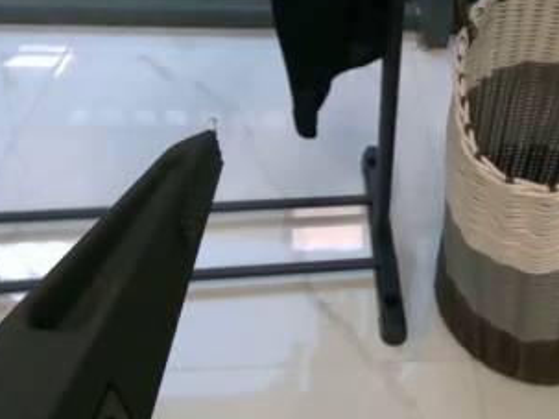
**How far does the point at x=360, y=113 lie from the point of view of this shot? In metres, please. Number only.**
1.259

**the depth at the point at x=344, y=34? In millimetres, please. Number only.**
699

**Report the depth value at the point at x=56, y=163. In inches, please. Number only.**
46.1

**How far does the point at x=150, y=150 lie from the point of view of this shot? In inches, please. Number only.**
46.9

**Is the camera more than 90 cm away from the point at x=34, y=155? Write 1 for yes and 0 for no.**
1

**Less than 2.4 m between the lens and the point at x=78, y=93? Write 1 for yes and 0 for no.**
1

